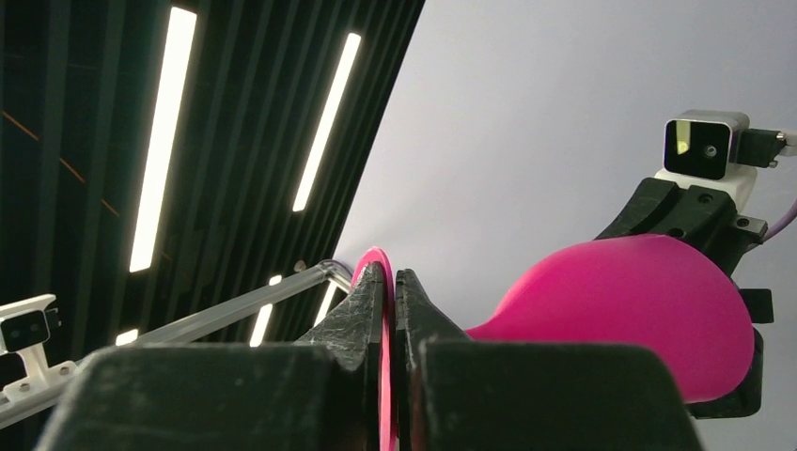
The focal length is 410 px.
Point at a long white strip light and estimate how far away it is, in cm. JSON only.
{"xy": [352, 41], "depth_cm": 219.4}
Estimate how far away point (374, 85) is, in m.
2.622
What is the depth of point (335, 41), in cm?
213.5
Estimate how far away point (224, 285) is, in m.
2.415
